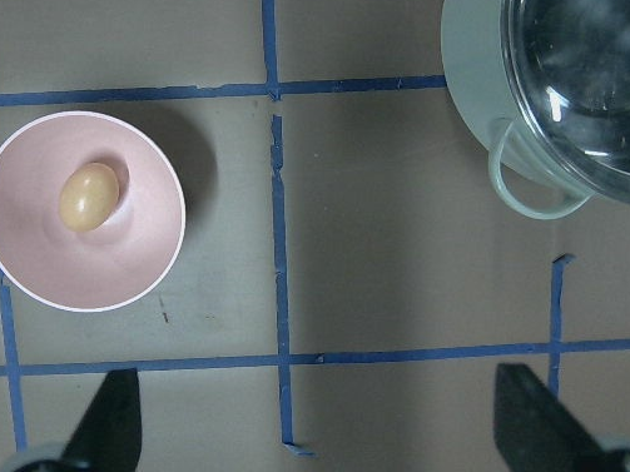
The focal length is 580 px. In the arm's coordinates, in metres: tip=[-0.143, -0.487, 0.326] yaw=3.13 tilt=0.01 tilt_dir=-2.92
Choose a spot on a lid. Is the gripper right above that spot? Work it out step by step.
Lid: pixel (583, 24)
Spot straight below the gripper: (280, 198)
Gap right in the image ~ 0.222 m
Gap up in the image ~ 0.134 m
Image right, in the arm's axes = (cos(yaw), sin(yaw)) = (cos(3.13), sin(3.13)) = (-1.000, 0.012)
Image up, in the arm's axes = (-sin(yaw), cos(yaw)) = (-0.012, -1.000)
Move = gap right * image right + gap up * image up = 0.222 * (-1.000, 0.012) + 0.134 * (-0.012, -1.000) = (-0.224, -0.131) m
New position = tip + move = (-0.143, -0.487) + (-0.224, -0.131) = (-0.367, -0.618) m
Length of the move = sqrt((-0.224)**2 + (-0.131)**2) = 0.259 m
Lined up (within 0.02 m)? 0.259 >= 0.02, so no
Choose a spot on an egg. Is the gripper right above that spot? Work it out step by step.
Egg: pixel (90, 193)
Spot straight below the gripper: (280, 198)
Gap right in the image ~ -0.148 m
Gap up in the image ~ 0.013 m
Image right, in the arm's axes = (cos(yaw), sin(yaw)) = (cos(3.13), sin(3.13)) = (-1.000, 0.012)
Image up, in the arm's axes = (-sin(yaw), cos(yaw)) = (-0.012, -1.000)
Move = gap right * image right + gap up * image up = -0.148 * (-1.000, 0.012) + 0.013 * (-0.012, -1.000) = (0.148, -0.015) m
New position = tip + move = (-0.143, -0.487) + (0.148, -0.015) = (0.005, -0.502) m
Length of the move = sqrt(0.148**2 + (-0.015)**2) = 0.149 m
Lined up (within 0.02 m)? 0.149 >= 0.02, so no
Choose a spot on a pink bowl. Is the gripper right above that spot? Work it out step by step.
Pink bowl: pixel (98, 271)
Spot straight below the gripper: (280, 198)
Gap right in the image ~ -0.149 m
Gap up in the image ~ -0.052 m
Image right, in the arm's axes = (cos(yaw), sin(yaw)) = (cos(3.13), sin(3.13)) = (-1.000, 0.012)
Image up, in the arm's axes = (-sin(yaw), cos(yaw)) = (-0.012, -1.000)
Move = gap right * image right + gap up * image up = -0.149 * (-1.000, 0.012) + (-0.052) * (-0.012, -1.000) = (0.150, 0.050) m
New position = tip + move = (-0.143, -0.487) + (0.150, 0.050) = (0.007, -0.437) m
Length of the move = sqrt(0.150**2 + 0.050**2) = 0.158 m
Lined up (within 0.02 m)? 0.158 >= 0.02, so no
